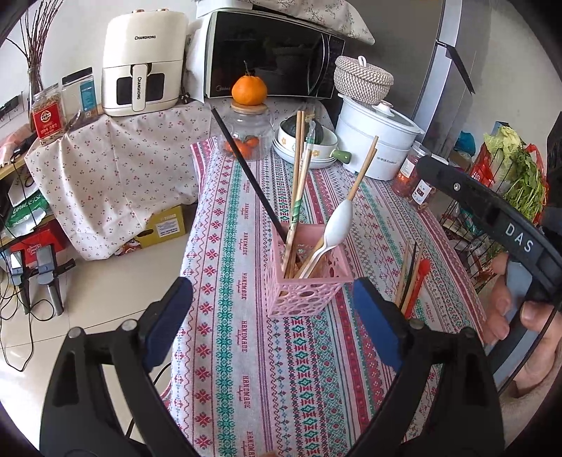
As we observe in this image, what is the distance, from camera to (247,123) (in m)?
0.443

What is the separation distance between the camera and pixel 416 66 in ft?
1.544

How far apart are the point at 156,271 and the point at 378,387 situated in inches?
25.00

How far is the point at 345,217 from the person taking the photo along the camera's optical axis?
20.1 centimetres

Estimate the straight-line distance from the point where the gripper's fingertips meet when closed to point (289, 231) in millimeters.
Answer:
94

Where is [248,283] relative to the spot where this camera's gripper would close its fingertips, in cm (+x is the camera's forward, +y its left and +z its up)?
(15.2, 3.1, -4.8)

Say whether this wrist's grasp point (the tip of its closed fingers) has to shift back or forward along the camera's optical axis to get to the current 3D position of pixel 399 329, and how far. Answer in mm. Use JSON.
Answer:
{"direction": "back", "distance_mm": 62}

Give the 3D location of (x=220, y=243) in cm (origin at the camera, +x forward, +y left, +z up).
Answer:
(32.0, 7.8, -3.3)

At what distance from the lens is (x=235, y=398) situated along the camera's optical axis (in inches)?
6.81

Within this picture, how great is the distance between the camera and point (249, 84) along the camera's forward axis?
0.391m

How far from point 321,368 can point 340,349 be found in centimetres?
3.6

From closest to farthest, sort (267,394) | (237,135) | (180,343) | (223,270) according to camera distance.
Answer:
(267,394) → (180,343) → (223,270) → (237,135)

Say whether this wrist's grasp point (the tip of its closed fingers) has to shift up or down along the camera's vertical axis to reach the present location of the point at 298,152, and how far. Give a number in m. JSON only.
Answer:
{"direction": "up", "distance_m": 0.103}

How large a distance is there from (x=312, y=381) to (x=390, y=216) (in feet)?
1.253

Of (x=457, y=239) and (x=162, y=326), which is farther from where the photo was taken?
(x=457, y=239)

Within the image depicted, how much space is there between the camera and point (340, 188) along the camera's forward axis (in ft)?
1.557

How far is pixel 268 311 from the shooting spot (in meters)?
0.247

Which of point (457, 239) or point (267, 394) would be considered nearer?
point (267, 394)

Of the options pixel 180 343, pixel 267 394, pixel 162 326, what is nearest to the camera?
pixel 162 326

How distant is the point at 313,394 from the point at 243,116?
0.505 meters

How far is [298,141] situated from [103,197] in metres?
0.557

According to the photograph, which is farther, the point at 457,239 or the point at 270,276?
the point at 457,239

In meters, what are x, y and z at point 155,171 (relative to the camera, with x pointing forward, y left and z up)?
(0.554, 0.337, 0.147)

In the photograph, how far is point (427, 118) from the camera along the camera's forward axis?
531 millimetres

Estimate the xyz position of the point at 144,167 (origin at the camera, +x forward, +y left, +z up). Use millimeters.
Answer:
(524, 358, 153)

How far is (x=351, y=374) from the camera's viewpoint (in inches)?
8.04

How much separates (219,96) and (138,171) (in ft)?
0.993
